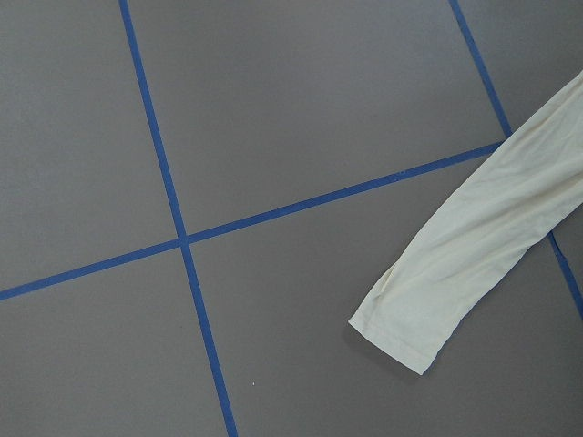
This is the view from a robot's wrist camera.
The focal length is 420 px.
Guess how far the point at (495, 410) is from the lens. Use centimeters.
44.3 cm
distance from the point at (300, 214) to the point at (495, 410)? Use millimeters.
293 mm
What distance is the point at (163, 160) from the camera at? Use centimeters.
50.1 cm
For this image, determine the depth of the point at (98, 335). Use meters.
0.465 m
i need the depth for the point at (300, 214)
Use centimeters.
48.6 cm
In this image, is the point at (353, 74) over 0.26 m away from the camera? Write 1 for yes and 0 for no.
1
